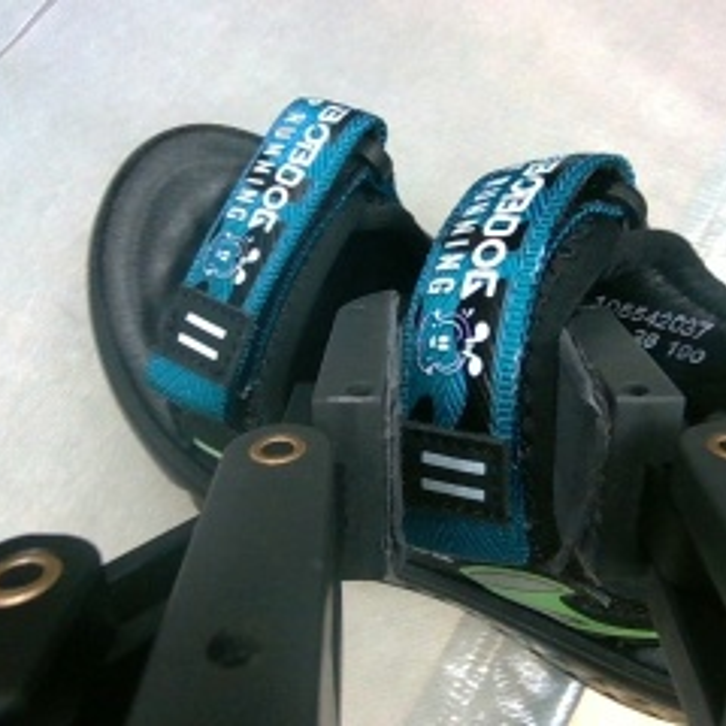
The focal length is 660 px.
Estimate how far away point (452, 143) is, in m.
0.20
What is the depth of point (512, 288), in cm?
9.5
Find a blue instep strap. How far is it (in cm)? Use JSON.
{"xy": [527, 204], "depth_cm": 10.0}
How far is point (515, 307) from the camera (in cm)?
9.4
